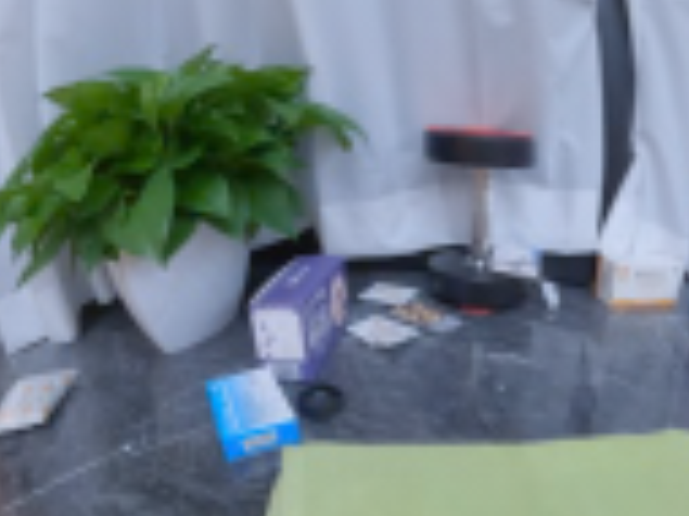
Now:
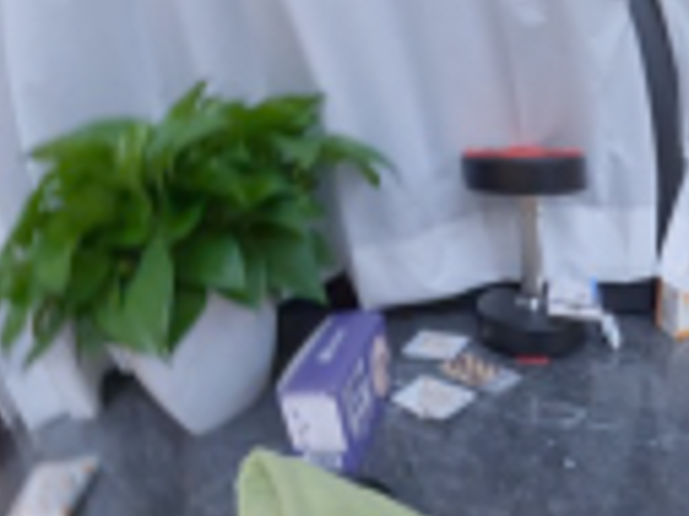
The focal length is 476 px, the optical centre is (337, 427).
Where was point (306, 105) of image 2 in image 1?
[295, 76]
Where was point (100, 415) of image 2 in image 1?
[77, 340]
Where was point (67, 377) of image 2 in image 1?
[53, 301]
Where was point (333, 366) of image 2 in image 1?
[299, 288]
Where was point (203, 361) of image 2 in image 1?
[183, 285]
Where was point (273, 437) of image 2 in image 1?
[240, 356]
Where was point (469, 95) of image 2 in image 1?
[438, 80]
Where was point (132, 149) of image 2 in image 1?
[155, 91]
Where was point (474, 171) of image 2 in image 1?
[435, 143]
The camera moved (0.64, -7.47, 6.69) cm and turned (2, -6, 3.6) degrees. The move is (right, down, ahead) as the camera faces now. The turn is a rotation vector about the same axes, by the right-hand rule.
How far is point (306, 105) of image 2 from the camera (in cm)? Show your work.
In image 1: (295, 76)
Lens distortion: too large to triangulate
Depth by eye ≈ 43.7 cm
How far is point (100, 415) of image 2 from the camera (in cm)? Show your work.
In image 1: (77, 340)
Lens distortion: too large to triangulate
Depth by eye ≈ 68.6 cm
